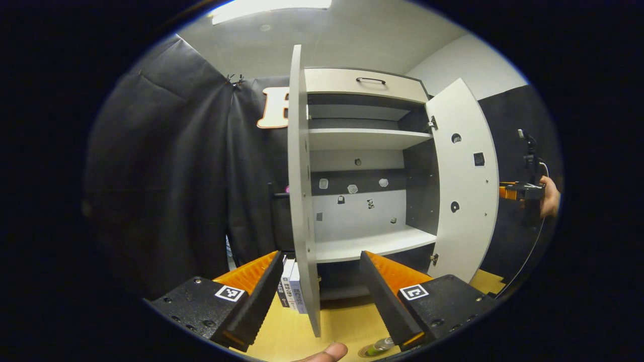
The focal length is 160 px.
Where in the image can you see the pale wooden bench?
(342, 322)

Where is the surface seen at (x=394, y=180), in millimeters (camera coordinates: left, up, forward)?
(-363, 19, 741)

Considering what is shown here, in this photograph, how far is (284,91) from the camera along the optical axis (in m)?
0.752

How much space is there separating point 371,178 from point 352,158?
0.458 ft

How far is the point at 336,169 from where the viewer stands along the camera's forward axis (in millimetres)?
723

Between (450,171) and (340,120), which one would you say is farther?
(340,120)

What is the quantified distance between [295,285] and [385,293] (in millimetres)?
503

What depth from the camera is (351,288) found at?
1.591 feet

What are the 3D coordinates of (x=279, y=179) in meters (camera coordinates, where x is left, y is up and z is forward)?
(0.210, 0.025, 0.792)

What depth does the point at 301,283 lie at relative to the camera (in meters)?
0.186

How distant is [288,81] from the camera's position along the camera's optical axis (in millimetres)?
759

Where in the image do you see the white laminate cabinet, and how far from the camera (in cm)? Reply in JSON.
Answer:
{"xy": [370, 165], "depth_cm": 73.7}

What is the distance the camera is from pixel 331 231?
27.69 inches

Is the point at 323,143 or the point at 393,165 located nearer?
the point at 323,143

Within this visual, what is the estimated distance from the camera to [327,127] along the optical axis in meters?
0.721

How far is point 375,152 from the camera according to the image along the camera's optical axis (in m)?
0.743

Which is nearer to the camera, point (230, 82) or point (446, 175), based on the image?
point (446, 175)

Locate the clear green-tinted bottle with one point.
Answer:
(378, 346)

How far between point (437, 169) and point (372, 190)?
32.9cm

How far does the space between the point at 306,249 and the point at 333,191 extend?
0.530 meters
